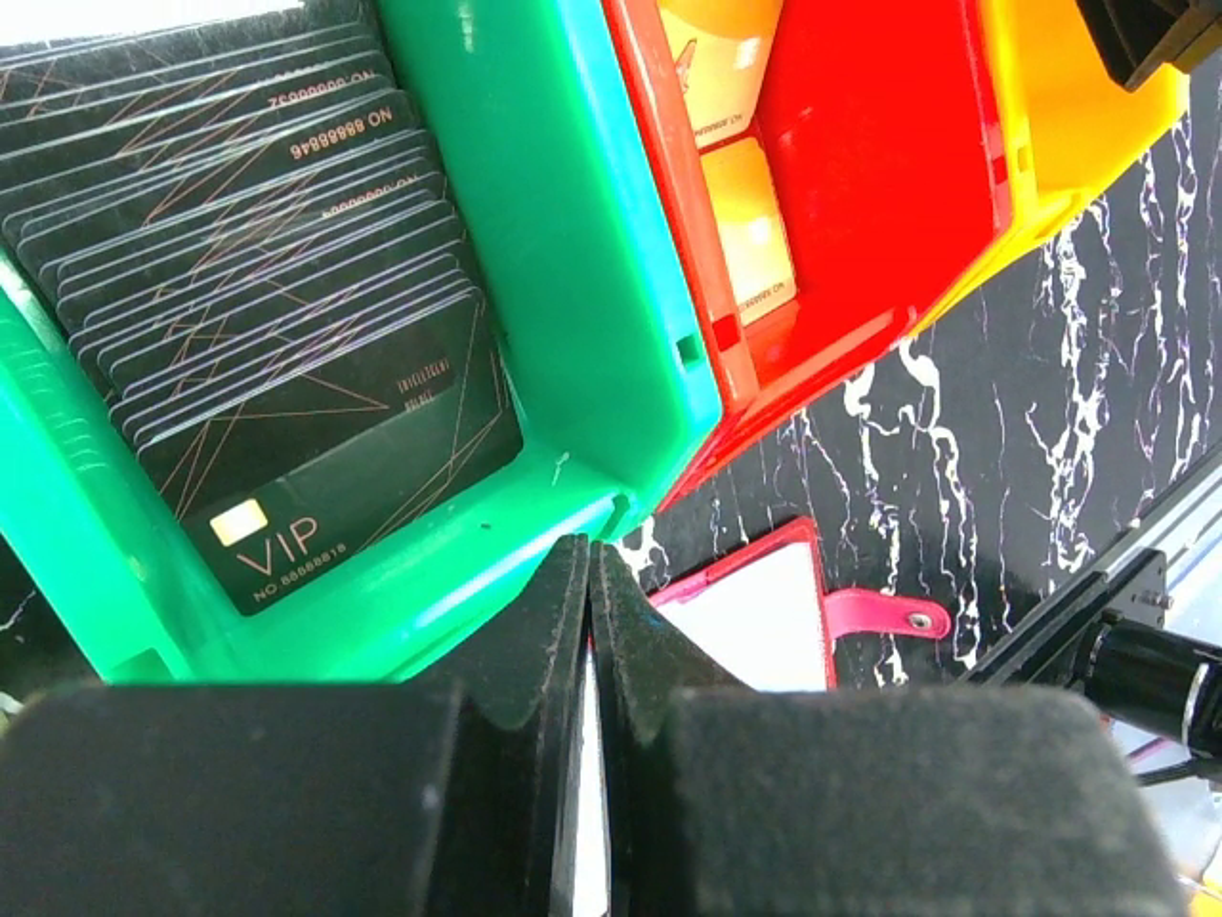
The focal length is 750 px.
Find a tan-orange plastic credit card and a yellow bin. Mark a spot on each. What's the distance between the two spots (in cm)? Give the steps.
Tan-orange plastic credit card: pixel (736, 172), depth ≈ 25.2 cm
Yellow bin: pixel (1075, 128), depth ≈ 29.0 cm
Offset across the image ≈ 14.5 cm
Depth offset = 29.0 - 25.2 = 3.8 cm
Total distance = √(offset across the image² + depth offset²) = √(14.5² + 3.8²) = 15.0 cm
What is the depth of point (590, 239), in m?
0.156
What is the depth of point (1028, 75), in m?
0.290
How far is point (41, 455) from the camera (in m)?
0.101
